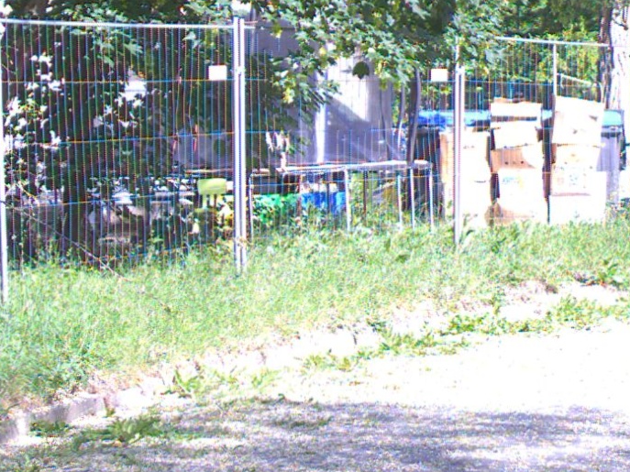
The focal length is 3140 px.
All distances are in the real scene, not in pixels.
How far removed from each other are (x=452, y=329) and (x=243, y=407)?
4281 mm

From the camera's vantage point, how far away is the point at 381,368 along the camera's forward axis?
17479mm

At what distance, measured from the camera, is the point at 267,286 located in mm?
19457

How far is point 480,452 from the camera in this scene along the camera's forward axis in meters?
13.2

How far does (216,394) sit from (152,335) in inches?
22.8

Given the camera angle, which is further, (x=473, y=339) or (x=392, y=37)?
(x=392, y=37)

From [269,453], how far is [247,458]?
0.69ft

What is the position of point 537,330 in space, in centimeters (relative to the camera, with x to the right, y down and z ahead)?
(142, 60, 2002)

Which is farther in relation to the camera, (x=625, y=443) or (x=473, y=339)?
(x=473, y=339)

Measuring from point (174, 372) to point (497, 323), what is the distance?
13.4ft

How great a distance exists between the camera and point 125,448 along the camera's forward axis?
13837mm

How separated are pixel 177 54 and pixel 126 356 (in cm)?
545

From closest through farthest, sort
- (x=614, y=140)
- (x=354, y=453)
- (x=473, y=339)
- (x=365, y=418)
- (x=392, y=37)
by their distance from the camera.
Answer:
(x=354, y=453), (x=365, y=418), (x=473, y=339), (x=392, y=37), (x=614, y=140)

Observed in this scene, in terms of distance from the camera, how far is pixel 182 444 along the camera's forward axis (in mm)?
13748

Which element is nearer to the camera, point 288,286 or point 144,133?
point 288,286

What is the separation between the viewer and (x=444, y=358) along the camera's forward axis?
18.0 meters

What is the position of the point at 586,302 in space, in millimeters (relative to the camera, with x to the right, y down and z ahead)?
(1931, 470, 22315)

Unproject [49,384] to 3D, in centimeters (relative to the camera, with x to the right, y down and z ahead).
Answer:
(-128, 71, 1522)

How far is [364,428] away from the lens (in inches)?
562

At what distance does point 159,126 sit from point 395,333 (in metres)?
3.42

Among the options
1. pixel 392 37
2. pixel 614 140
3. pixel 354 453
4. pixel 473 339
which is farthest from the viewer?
pixel 614 140

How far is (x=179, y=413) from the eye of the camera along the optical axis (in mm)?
15105

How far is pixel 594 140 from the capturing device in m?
38.1
